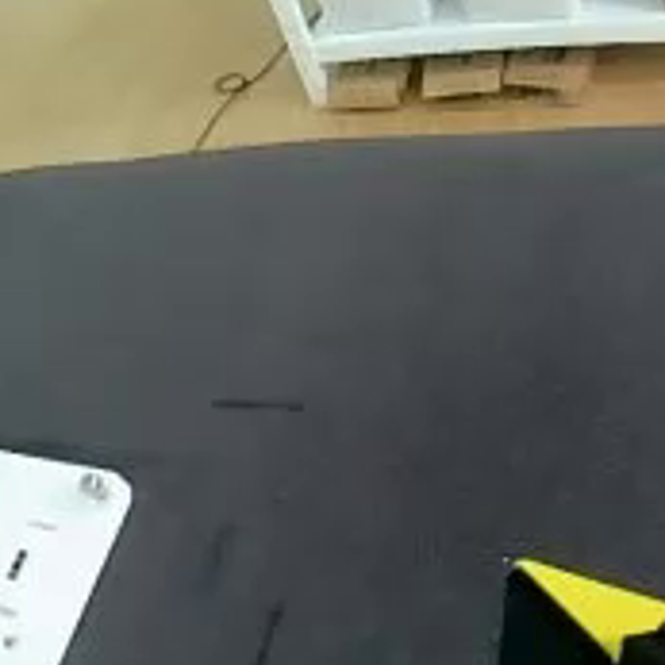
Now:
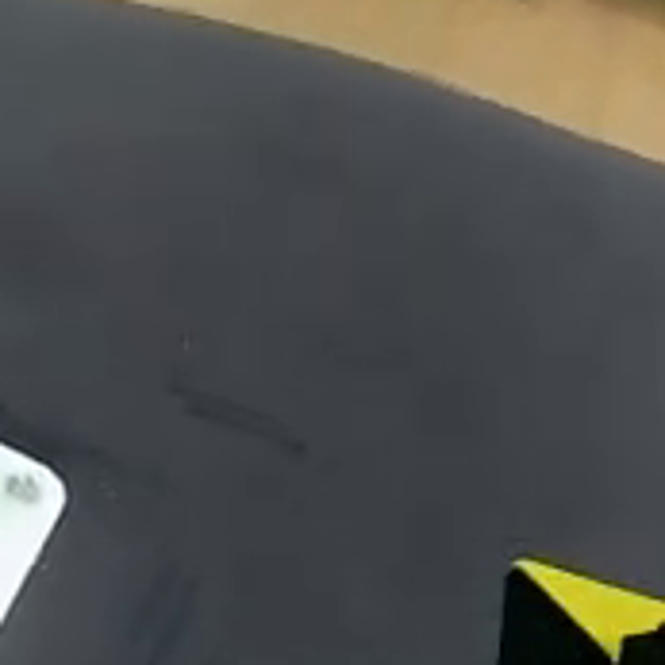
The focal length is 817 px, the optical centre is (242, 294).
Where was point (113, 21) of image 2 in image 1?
[137, 168]
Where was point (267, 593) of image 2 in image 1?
[299, 526]
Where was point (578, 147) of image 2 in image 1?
[511, 137]
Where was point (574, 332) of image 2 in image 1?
[528, 266]
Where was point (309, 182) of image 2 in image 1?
[296, 230]
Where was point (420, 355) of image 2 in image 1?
[400, 320]
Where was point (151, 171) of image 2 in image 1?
[177, 258]
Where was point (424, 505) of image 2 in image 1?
[421, 427]
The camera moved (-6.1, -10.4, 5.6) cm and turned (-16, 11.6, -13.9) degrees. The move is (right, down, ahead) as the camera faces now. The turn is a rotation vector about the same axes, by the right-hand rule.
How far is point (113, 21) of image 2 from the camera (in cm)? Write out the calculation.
Match in image 1: (137, 168)
Lens distortion: too large to triangulate
Depth ≈ 39.6 cm
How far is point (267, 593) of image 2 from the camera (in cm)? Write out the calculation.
Match in image 1: (299, 526)
Lens distortion: too large to triangulate
Depth ≈ 26.3 cm
